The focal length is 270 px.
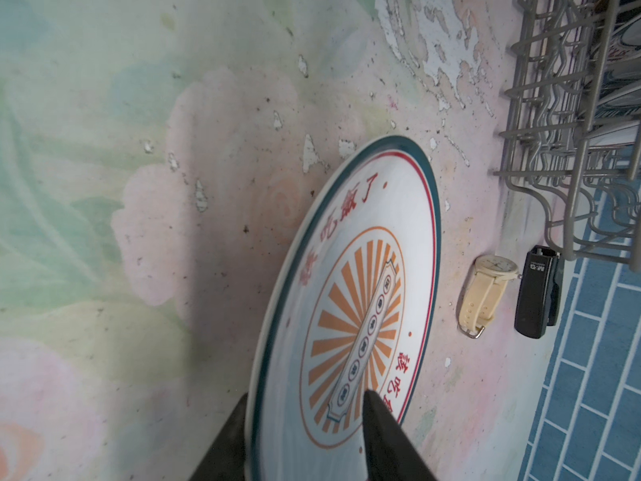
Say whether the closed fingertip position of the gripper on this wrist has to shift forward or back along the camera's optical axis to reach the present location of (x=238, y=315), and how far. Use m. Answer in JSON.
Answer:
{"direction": "forward", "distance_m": 0.032}

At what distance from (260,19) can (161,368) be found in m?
0.141

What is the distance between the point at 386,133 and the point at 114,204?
5.64 inches

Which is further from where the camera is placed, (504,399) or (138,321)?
(504,399)

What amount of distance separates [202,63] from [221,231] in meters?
0.060

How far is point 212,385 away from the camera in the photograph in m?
0.123

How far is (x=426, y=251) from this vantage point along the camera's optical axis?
185 millimetres

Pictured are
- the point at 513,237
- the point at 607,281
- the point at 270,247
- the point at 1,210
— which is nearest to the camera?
the point at 1,210

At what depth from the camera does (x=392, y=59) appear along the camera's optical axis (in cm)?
15.9

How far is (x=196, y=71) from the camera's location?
100 millimetres

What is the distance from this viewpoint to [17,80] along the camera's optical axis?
0.239ft

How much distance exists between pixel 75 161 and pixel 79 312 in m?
0.048

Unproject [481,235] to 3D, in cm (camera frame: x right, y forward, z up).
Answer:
(15.2, 26.7, 0.4)

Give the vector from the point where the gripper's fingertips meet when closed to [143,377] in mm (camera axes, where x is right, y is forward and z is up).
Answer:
(-67, 11, 1)

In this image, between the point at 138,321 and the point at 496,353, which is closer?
the point at 138,321

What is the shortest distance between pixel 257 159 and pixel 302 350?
0.254 feet

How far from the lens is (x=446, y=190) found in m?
0.217

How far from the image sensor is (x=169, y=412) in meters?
0.113

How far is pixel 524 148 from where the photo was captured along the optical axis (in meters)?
0.283

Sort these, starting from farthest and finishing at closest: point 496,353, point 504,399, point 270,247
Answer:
point 504,399 → point 496,353 → point 270,247

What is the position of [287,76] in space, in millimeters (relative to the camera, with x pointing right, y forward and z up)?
(-15, 122, 68)

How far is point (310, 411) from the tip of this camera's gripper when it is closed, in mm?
24

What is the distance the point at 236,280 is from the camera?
0.122 meters

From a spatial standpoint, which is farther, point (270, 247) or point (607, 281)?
point (607, 281)

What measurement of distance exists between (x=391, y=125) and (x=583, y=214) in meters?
0.501

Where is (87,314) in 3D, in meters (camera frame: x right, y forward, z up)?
(-0.083, 0.090, -0.025)

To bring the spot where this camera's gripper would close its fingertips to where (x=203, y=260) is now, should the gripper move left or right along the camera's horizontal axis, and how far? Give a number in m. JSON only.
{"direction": "left", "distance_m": 0.045}
